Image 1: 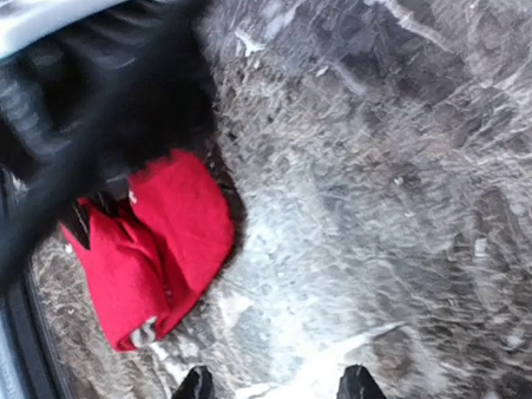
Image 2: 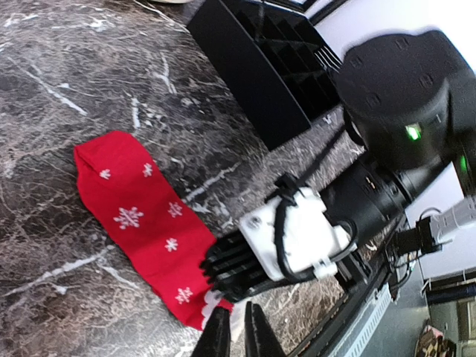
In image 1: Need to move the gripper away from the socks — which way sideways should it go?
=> right
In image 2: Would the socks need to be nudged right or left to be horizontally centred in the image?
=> right
